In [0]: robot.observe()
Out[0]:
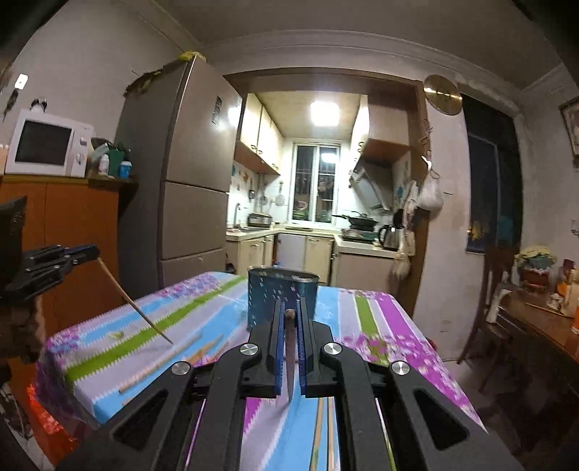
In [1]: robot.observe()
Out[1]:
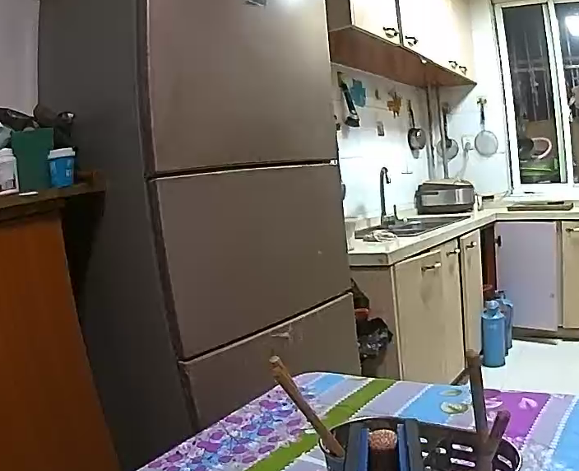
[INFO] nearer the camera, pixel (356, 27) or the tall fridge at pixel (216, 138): The tall fridge at pixel (216, 138).
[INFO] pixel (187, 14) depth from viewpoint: 37.1 inches.
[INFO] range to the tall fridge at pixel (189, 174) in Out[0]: 37.7 inches.
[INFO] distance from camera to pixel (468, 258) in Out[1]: 93.1 inches.
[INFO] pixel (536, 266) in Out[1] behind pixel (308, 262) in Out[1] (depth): 58.8 inches.
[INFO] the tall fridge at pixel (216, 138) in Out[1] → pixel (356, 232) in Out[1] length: 54.6 inches.
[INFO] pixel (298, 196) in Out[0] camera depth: 144.9 inches.
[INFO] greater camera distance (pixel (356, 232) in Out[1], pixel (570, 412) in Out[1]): Pixel (356, 232) in Out[1].
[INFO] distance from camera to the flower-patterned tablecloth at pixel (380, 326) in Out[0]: 20.3 inches.
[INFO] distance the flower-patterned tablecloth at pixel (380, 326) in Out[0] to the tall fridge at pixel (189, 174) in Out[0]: 39.6 inches.
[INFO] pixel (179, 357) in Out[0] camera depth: 13.0 inches.
